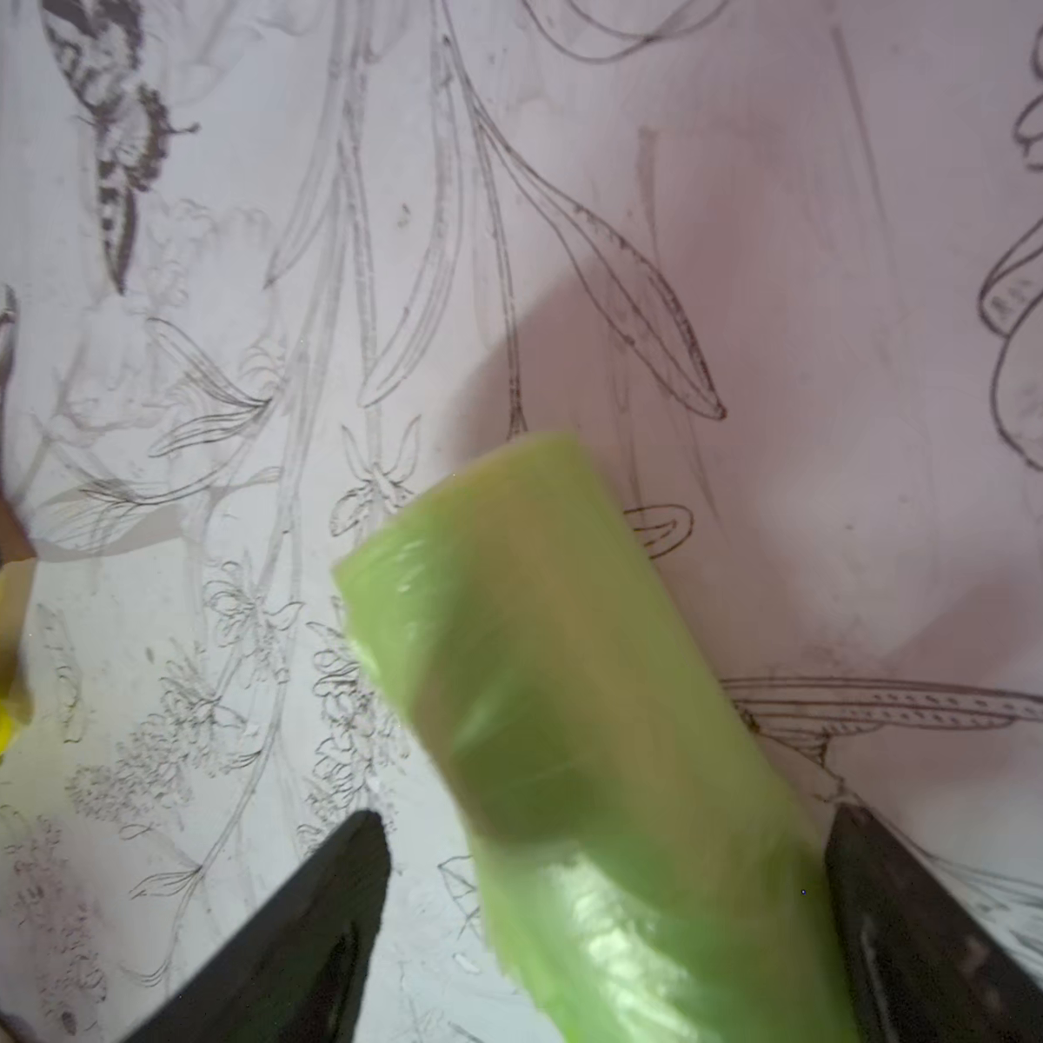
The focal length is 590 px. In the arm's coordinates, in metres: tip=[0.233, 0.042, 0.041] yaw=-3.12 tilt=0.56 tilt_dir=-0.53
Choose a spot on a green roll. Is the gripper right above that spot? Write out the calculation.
Green roll: pixel (579, 706)
Spot straight below the gripper: (608, 845)
Error right in the image ≈ -0.003 m
Error up in the image ≈ 0.024 m
Image right, in the arm's axes = (cos(yaw), sin(yaw)) = (cos(-3.12), sin(-3.12)) = (-1.000, -0.022)
Image up, in the arm's axes = (-sin(yaw), cos(yaw)) = (0.022, -1.000)
Move = error right × image right + error up × image up = -0.003 × (-1.000, -0.022) + 0.024 × (0.022, -1.000) = (0.004, -0.024) m
Target = tip + move = (0.233, 0.042) + (0.004, -0.024) = (0.237, 0.018) m
Length of the move = √(0.004² + (-0.024)²) = 0.024 m
Lined up (within 0.02 m)? 0.024 ≥ 0.02, so no
